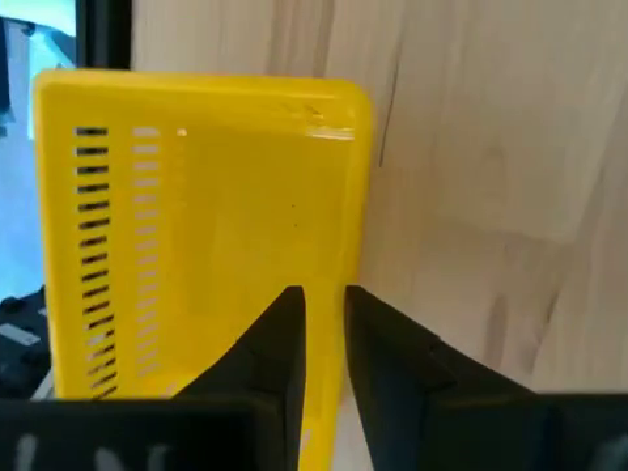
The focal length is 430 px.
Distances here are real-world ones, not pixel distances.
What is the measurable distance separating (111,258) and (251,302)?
0.191 feet

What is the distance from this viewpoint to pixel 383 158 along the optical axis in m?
0.143

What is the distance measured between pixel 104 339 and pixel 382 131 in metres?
0.133

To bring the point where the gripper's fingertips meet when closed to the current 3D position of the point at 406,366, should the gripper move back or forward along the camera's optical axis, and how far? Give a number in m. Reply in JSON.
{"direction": "back", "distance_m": 0.039}

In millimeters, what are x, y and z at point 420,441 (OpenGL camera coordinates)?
(17, -32, -67)

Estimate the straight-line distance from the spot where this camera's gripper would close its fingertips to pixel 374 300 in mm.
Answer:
20

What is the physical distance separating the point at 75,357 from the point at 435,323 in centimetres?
13.3

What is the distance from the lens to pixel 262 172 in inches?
6.26

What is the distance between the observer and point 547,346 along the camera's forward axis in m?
0.137

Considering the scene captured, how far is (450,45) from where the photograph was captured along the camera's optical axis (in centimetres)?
12.7

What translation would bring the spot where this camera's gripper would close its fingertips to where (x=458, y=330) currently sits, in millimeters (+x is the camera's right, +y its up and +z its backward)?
(45, -15, -37)

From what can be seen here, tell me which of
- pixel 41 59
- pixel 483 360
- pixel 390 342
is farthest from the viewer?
pixel 41 59

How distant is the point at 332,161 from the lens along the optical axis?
0.149 m

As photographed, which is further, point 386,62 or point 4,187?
point 4,187

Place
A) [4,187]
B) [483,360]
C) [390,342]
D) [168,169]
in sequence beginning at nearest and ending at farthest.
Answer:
[390,342] < [483,360] < [168,169] < [4,187]

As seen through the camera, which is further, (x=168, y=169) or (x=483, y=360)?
(x=168, y=169)

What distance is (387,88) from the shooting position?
0.137m

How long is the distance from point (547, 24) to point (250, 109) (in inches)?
3.67

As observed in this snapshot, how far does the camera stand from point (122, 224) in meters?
0.160

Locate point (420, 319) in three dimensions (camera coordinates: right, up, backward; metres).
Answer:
(0.037, -0.030, -0.151)

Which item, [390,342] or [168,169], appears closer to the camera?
[390,342]

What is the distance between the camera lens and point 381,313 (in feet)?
0.284

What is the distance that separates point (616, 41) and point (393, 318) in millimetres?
98

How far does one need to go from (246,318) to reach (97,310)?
5.9 centimetres

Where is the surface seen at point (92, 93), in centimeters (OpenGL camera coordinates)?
(-7.3, 4.6, -13.3)

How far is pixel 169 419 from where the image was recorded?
33 millimetres

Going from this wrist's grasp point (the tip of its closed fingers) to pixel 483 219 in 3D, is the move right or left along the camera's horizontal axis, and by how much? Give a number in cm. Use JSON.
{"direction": "right", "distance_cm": 4.9}
